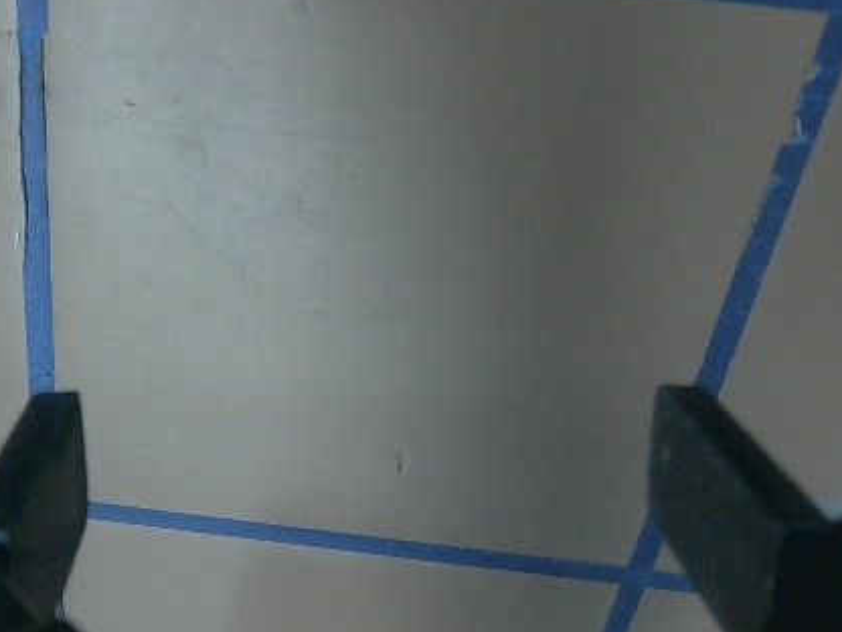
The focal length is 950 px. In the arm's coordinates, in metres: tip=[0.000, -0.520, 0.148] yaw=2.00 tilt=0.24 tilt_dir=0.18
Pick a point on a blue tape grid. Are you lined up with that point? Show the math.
Blue tape grid: at (814, 98)
Going straight down, the gripper lands at: (372, 100)
Offset right in the image: about 0.133 m
Offset up in the image: about 0.002 m
Image right, in the arm's axes = (cos(yaw), sin(yaw)) = (cos(2.00), sin(2.00)) = (-0.416, 0.909)
Image up, in the arm's axes = (-sin(yaw), cos(yaw)) = (-0.909, -0.416)
Move = offset right * image right + offset up * image up = 0.133 * (-0.416, 0.909) + 0.002 * (-0.909, -0.416) = (-0.057, 0.120) m
Goal = tip + move = (0.000, -0.520) + (-0.057, 0.120) = (-0.057, -0.400) m
Length of the move = sqrt((-0.057)^2 + 0.120^2) = 0.133 m
Lined up (within 0.02 m)? 0.133 >= 0.02, so no
